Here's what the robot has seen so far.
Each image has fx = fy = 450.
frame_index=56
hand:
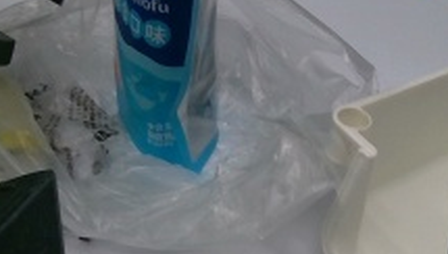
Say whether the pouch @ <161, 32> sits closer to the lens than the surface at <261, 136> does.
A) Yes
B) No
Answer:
A
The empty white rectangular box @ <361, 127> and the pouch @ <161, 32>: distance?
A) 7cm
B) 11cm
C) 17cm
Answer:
B
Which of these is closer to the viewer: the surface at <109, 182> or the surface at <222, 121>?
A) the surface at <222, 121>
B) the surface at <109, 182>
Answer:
B
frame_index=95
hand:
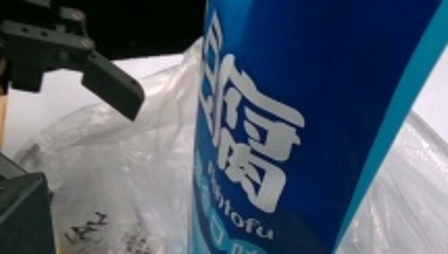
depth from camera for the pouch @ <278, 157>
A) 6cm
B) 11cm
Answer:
B
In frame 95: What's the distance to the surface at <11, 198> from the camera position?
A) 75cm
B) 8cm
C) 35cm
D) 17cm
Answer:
B
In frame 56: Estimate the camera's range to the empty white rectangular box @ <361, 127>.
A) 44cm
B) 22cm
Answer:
B
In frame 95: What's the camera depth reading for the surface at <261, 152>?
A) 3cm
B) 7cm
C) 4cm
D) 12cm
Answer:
D
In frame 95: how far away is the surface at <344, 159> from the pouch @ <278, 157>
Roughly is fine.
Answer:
2cm
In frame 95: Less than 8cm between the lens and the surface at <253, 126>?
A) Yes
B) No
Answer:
B
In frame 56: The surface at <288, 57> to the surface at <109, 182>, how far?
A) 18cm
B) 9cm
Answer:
A
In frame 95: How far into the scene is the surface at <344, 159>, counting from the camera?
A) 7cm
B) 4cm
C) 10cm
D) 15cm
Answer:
C
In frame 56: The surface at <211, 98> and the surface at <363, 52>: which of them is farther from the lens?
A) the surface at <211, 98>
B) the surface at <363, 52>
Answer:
B
